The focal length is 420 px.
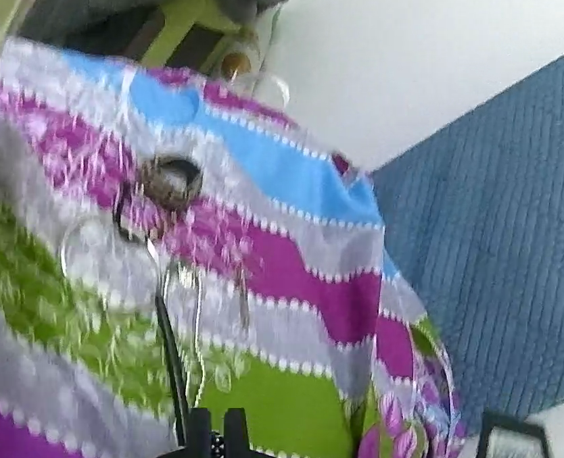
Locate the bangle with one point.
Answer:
(91,252)

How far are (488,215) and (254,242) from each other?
0.926 ft

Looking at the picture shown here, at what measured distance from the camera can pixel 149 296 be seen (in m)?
0.221

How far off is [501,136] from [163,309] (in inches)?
16.76

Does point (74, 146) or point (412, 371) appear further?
point (412, 371)

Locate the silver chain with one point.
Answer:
[195, 307]

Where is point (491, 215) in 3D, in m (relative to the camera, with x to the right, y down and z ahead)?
(0.236, -0.026, 0.428)

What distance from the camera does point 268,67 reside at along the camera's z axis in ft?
2.842

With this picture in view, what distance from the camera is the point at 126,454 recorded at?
150 mm

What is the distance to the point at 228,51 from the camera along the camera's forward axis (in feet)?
2.680

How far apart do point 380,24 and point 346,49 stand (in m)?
0.083

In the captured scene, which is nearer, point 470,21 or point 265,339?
point 265,339

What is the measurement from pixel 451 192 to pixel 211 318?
339mm

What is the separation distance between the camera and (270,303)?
295mm

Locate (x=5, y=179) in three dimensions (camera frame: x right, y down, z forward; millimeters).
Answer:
(-138, -32, 178)

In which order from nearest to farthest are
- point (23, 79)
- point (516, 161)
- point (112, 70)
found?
point (23, 79), point (112, 70), point (516, 161)

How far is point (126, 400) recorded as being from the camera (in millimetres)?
166

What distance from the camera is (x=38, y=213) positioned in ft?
0.606

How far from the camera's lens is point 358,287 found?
0.352 meters

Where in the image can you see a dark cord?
[172, 340]
